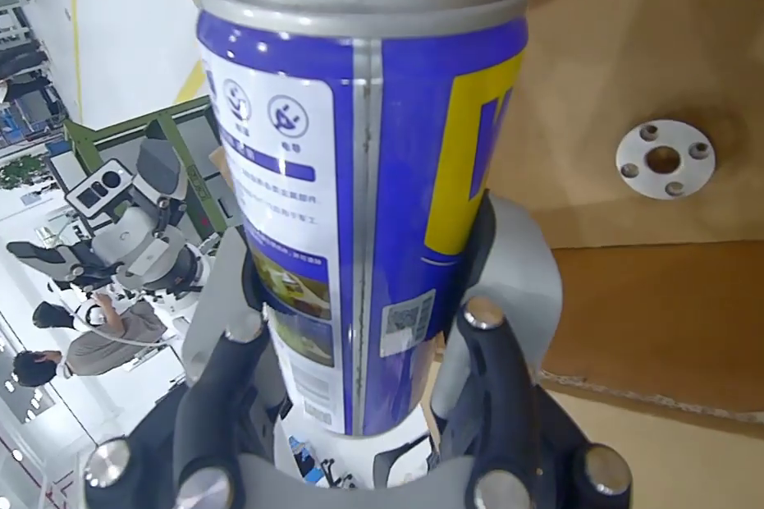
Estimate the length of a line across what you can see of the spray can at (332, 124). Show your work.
Actual span: about 5.6 cm
Edges: (218, 124), (500, 124)
Span in the image = 500 - 218 = 282 px
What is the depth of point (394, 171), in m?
0.072
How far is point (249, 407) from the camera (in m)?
0.078
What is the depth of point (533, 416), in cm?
6.9
